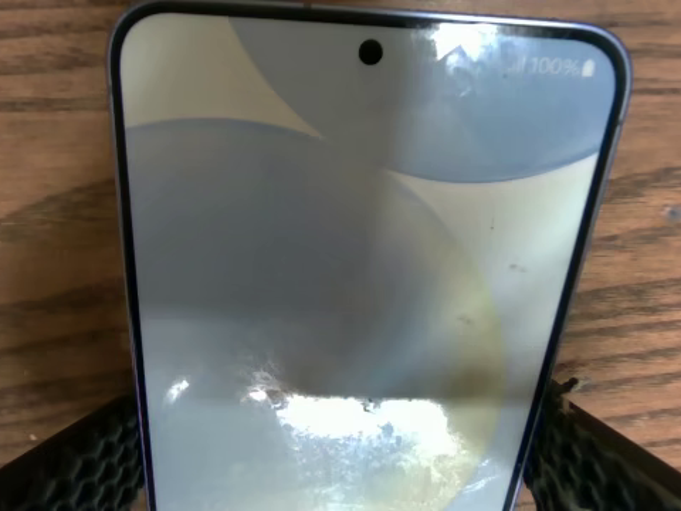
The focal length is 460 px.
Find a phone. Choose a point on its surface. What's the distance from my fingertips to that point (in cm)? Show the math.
Where the fingertips would meet: pixel (315, 419), depth ≈ 9.5 cm
Phone: pixel (365, 149), depth ≈ 6.8 cm
Ahead = object depth - fingertip depth = 6.8 - 9.5 = -2.7 cm
Right of the fingertips ≈ 0.8 cm
Down from the fingertips ≈ -4.9 cm
Distance = √(ahead² + right² + down²) = √((-2.7)² + 0.8² + (-4.9)²) = 5.7 cm
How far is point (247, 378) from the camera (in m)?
0.082
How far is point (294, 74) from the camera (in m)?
0.065
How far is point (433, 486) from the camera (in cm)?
9.1
